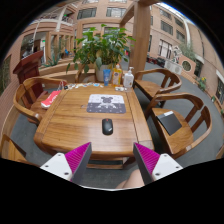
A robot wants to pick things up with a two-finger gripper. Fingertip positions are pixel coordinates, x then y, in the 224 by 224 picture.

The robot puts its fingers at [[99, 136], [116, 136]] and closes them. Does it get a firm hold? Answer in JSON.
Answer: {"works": false, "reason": "misses"}

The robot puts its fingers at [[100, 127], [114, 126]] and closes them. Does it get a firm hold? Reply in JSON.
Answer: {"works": true}

